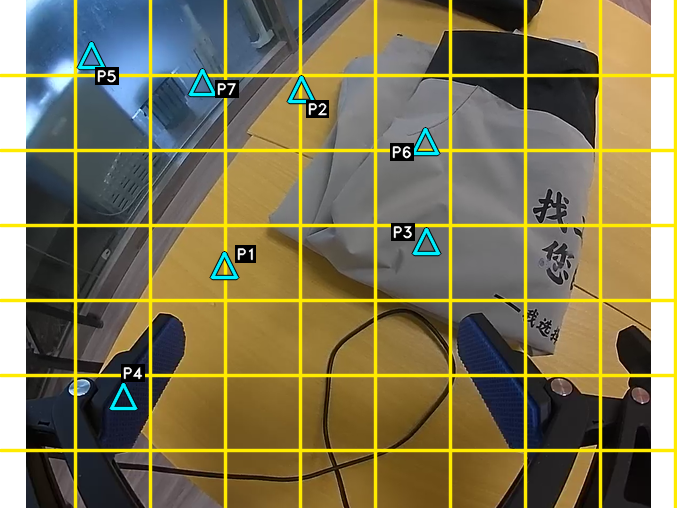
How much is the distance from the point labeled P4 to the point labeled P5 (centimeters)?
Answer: Around 119.3 cm.
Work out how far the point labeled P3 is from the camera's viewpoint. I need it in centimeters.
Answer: Around 25.2 cm.
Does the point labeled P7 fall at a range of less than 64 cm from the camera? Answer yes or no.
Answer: No.
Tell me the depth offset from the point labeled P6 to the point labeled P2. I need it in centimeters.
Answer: Around 14.2 cm.
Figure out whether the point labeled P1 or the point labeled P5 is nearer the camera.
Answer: The point labeled P1.
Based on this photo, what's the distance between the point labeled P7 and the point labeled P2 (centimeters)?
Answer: Around 109.8 cm.
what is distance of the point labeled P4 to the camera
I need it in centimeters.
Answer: Around 6.7 cm.
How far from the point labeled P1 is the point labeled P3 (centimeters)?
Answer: Around 21.7 cm.
